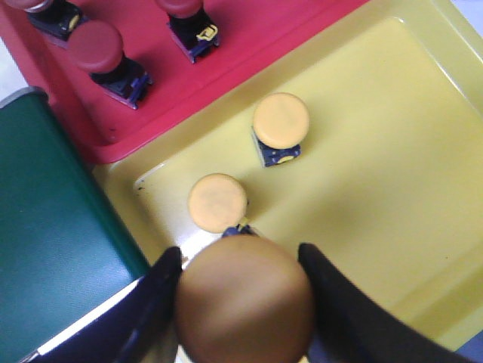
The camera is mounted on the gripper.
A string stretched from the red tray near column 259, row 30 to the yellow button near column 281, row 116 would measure 5 in.
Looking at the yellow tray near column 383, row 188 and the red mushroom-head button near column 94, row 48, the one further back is the yellow tray.
